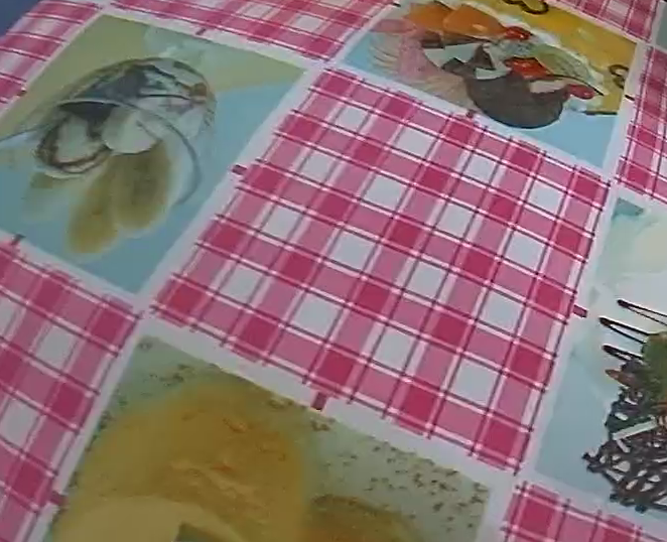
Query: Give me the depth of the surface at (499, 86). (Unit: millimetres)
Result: 243 mm
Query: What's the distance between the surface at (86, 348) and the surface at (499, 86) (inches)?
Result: 7.3 in
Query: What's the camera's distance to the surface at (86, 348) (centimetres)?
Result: 17.8 cm
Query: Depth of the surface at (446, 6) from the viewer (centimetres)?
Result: 27.7 cm
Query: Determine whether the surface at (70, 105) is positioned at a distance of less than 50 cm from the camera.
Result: Yes
